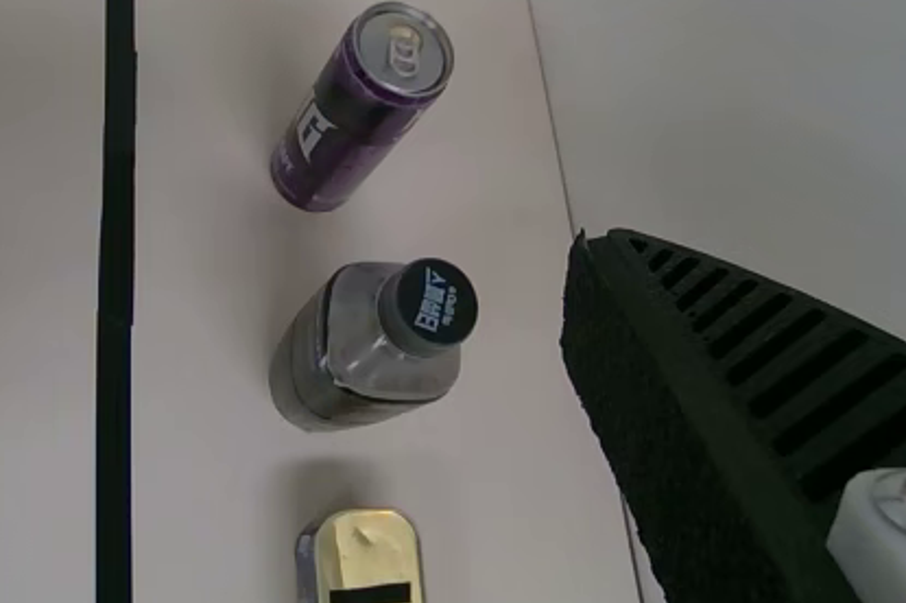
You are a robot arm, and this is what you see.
the can width, estimated - 5.3 cm
depth of the can - 43.2 cm
